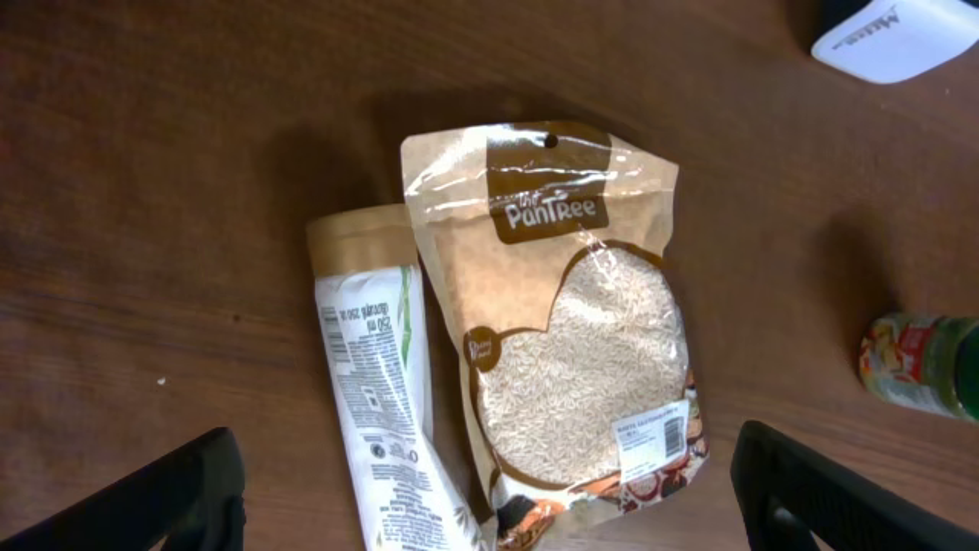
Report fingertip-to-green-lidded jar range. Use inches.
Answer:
14.5in.
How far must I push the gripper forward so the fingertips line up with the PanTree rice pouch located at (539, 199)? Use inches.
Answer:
7.6in.
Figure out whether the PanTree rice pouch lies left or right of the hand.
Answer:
Right.
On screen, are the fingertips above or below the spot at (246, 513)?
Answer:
Above.
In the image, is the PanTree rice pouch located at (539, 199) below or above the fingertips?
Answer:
Above.
